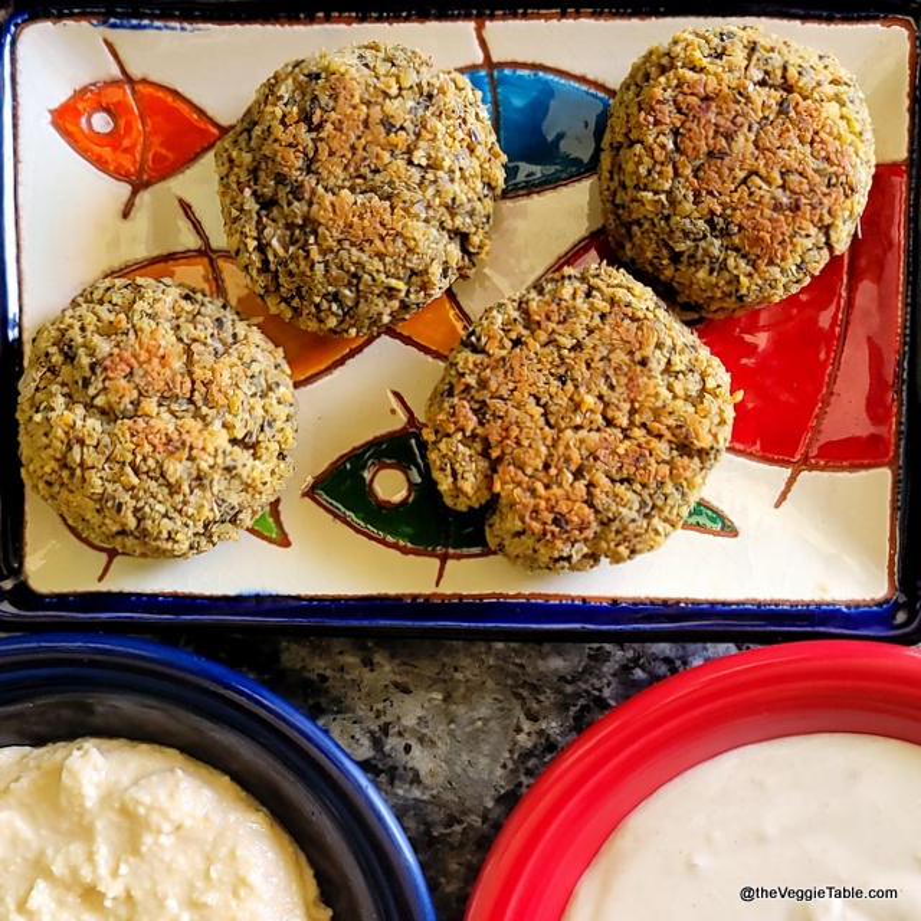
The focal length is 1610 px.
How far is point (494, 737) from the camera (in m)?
0.374
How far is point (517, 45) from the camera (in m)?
0.357
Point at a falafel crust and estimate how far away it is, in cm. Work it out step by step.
Pixel: (579, 419)
Opposite edges: (458, 508), (685, 327)
Size in pixels = √((685 - 458)² + (508 - 327)²) = 290 px
Real size ≈ 6.1 cm
Distance = focal length × real size / size in pixels = 1610 × 6.1 / 290 = 33.9 cm
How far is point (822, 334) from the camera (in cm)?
36.1
